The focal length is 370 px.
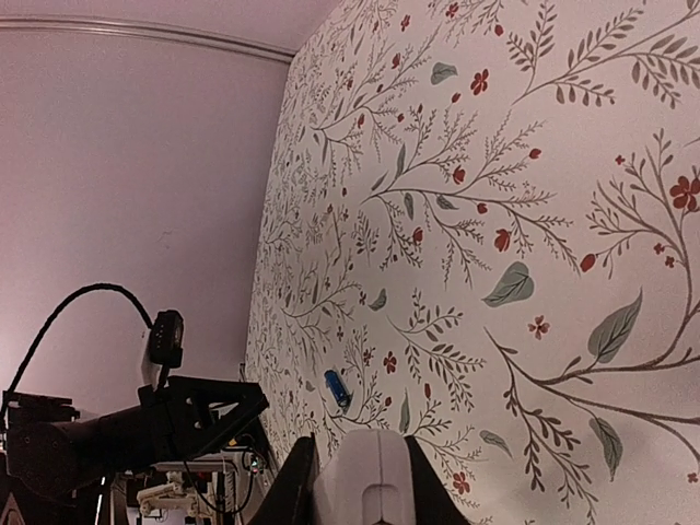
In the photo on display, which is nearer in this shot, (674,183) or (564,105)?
(674,183)

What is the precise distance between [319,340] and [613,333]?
0.31 meters

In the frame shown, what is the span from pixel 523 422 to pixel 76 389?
94.7 centimetres

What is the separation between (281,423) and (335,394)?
0.23 m

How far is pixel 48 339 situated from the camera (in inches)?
25.63

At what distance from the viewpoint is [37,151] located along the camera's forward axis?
582 millimetres

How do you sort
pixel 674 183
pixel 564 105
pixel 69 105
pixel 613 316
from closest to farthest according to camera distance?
pixel 674 183
pixel 613 316
pixel 564 105
pixel 69 105

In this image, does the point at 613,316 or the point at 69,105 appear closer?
the point at 613,316

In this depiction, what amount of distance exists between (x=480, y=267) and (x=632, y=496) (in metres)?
0.14

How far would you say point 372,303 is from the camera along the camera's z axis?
0.977 feet

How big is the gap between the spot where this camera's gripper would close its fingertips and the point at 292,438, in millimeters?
411

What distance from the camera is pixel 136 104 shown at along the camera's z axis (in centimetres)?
66.1

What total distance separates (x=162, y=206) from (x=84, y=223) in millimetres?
184

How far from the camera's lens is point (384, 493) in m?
0.06

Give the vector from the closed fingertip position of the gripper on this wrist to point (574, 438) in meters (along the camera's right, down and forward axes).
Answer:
(0.092, 0.022, 0.032)

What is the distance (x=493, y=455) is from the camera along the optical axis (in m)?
0.16

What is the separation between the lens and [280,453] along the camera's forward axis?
0.50 meters

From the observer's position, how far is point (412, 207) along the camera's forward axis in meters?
0.26

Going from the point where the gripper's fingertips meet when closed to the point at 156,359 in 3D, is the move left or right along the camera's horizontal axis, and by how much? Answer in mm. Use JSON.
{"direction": "left", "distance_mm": 174}

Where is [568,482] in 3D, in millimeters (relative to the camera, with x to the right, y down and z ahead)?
(93, 95, 122)

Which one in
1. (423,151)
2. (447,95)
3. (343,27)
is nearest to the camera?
(447,95)

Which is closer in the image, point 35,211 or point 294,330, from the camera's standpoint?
point 294,330

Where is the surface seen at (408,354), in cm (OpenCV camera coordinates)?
(3.8, 6.4, 24.6)

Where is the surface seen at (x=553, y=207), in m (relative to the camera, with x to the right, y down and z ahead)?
(0.092, -0.024, 0.152)

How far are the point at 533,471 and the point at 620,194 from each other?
128 millimetres

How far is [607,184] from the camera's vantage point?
0.13 metres

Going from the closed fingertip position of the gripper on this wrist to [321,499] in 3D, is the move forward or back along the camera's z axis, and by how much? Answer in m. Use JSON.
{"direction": "back", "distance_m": 0.026}
